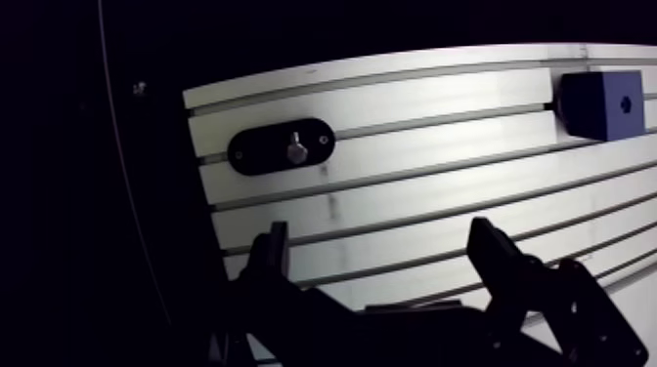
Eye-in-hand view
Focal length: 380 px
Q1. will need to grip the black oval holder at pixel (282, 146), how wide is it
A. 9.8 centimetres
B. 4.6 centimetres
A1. B.

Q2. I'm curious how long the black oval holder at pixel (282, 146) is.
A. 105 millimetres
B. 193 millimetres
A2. A.

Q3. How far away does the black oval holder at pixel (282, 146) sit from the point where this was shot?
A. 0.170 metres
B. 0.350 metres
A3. B.

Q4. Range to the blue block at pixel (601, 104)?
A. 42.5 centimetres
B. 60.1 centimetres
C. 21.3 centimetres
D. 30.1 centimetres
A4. D.

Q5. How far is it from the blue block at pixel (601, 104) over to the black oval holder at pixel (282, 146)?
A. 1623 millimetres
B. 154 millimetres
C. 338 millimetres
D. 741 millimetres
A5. C.

